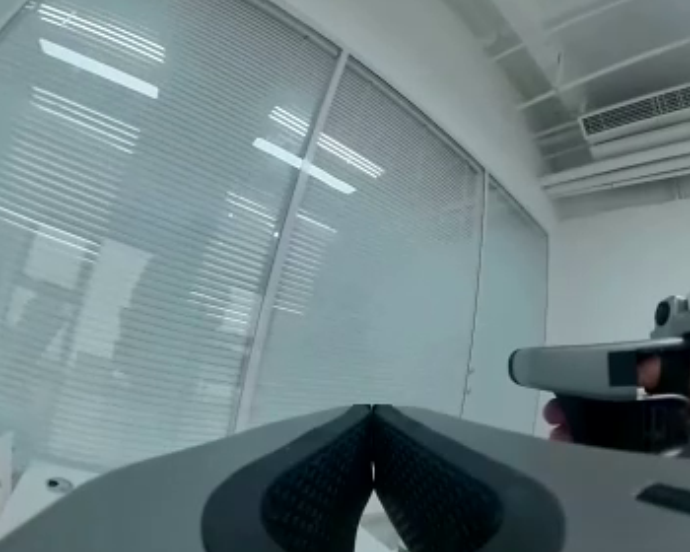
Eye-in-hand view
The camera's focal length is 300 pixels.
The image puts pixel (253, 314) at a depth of 34.9 inches.
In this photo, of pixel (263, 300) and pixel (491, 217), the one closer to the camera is pixel (263, 300).
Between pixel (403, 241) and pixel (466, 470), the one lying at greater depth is pixel (403, 241).
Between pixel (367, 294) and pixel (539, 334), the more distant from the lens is pixel (539, 334).
